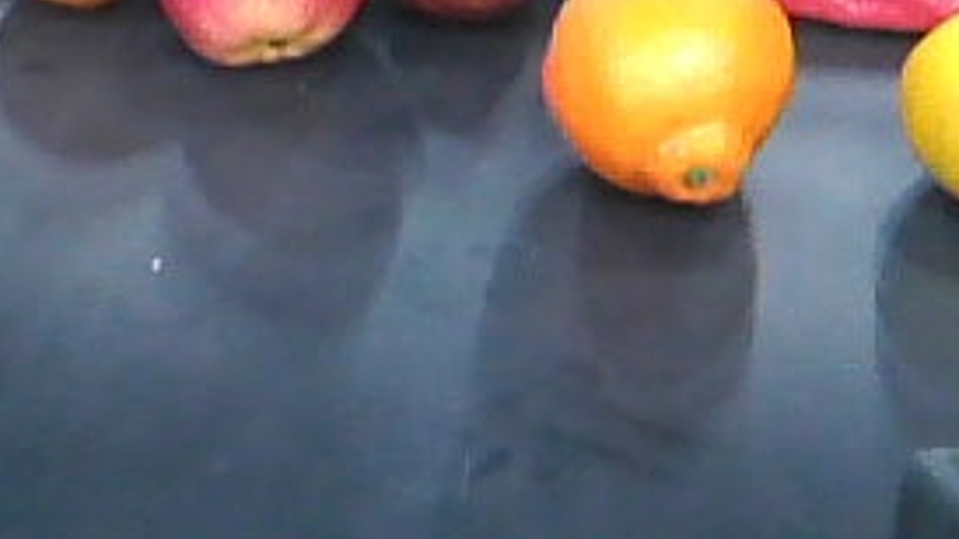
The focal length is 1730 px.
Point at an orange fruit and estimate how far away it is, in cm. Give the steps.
Location: (666, 75)
Endpoints: (559, 18), (772, 124)
Span in pixels = sqrt((772 - 559)**2 + (124 - 18)**2) = 238 px
Physical span ~ 8.8 cm
Distance = focal length * physical span / span in pixels = 1730 * 8.8 / 238 = 64.0 cm
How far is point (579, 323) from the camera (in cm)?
61.1
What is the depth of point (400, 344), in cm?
60.3
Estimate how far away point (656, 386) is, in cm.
58.4
